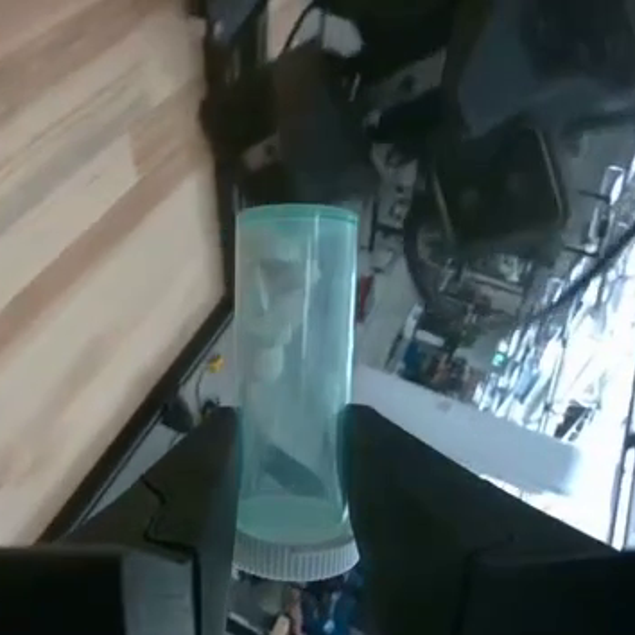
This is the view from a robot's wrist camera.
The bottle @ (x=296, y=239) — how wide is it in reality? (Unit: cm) The bottle @ (x=296, y=239): about 1.9 cm.
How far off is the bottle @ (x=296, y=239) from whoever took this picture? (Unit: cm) I'd estimate 9.7 cm.
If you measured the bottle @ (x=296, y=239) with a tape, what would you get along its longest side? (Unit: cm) 6.1 cm or so.
